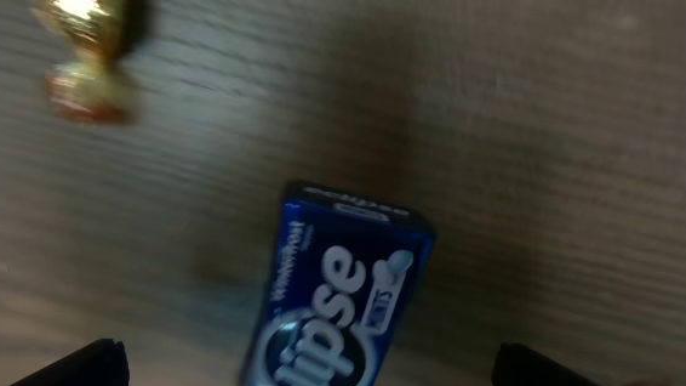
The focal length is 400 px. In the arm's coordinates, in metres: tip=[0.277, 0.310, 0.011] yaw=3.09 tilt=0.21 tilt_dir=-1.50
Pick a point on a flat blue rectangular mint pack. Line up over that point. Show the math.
Flat blue rectangular mint pack: pixel (335, 328)
Where the gripper would land: (315, 344)
Offset right in the image ~ 0.005 m
Offset up in the image ~ 0.005 m
Image right, in the arm's axes = (cos(yaw), sin(yaw)) = (cos(3.09), sin(3.09)) = (-0.999, 0.052)
Image up, in the arm's axes = (-sin(yaw), cos(yaw)) = (-0.052, -0.999)
Move = offset right * image right + offset up * image up = 0.005 * (-0.999, 0.052) + 0.005 * (-0.052, -0.999) = (-0.005, -0.005) m
New position = tip + move = (0.277, 0.310) + (-0.005, -0.005) = (0.272, 0.305) m
Distance to move = sqrt((-0.005)**2 + (-0.005)**2) = 0.007 m
Already lined up (within 0.02 m)? 0.007 < 0.02, so yes
